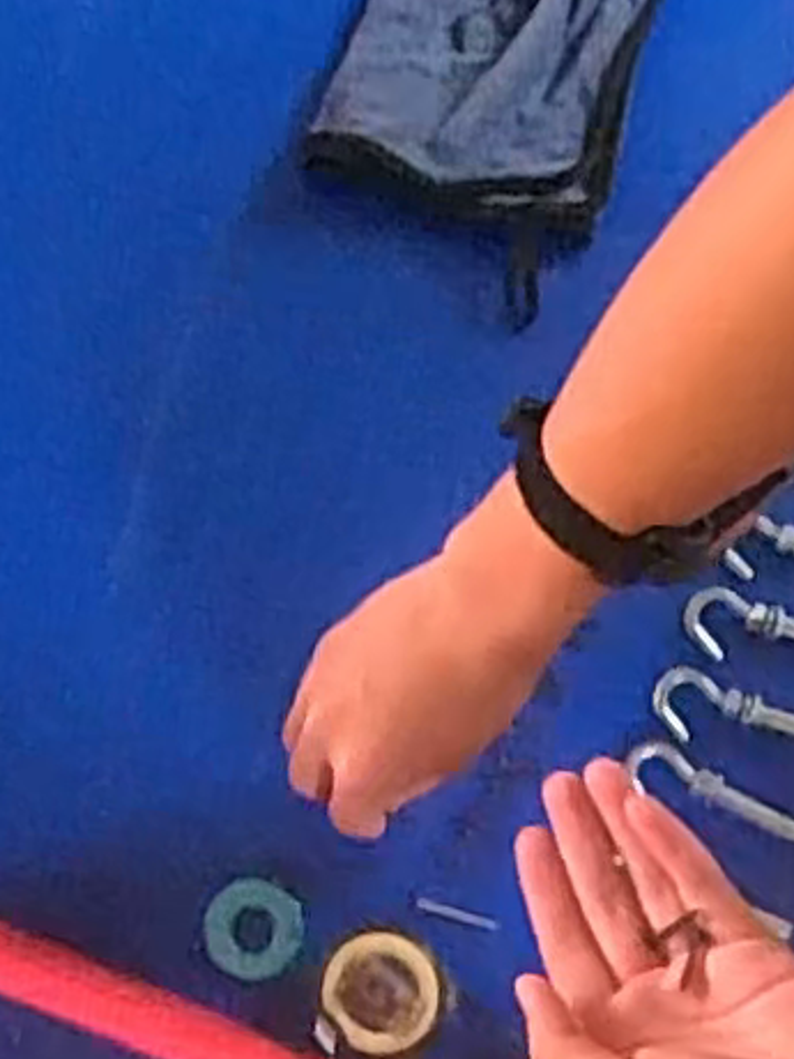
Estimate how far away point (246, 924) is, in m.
0.653
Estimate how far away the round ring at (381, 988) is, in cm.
62.6
